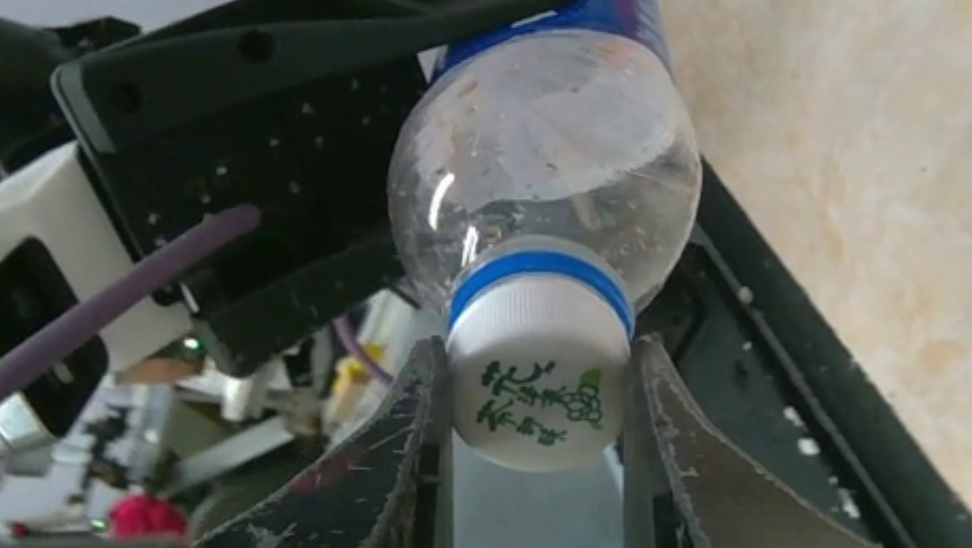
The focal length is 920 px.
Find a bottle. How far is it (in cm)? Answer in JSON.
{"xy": [548, 164], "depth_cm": 17.6}
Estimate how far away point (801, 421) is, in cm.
40.2
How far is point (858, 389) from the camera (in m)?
0.386
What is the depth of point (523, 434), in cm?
14.1
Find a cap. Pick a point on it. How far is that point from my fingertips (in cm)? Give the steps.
Where the fingertips would meet: at (553, 356), depth ≈ 14.9 cm
Cap: at (542, 313), depth ≈ 13.9 cm
Forward = object depth - fingertip depth = 13.9 - 14.9 = -1.0 cm
Right of the fingertips ≈ -0.1 cm
Down from the fingertips ≈ -0.8 cm
Distance = √(forward² + right² + down²) = √((-1.0)² + (-0.1)² + (-0.8)²) = 1.3 cm
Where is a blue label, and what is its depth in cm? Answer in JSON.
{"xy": [618, 9], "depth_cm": 23.0}
